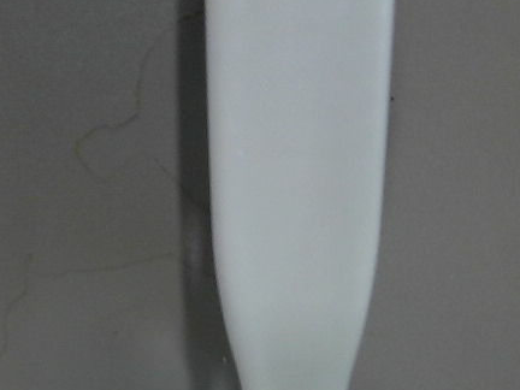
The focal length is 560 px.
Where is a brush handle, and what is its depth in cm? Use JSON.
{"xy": [297, 34], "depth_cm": 13.8}
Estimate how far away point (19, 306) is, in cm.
19.9
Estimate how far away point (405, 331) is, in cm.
22.0
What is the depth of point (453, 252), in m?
0.212
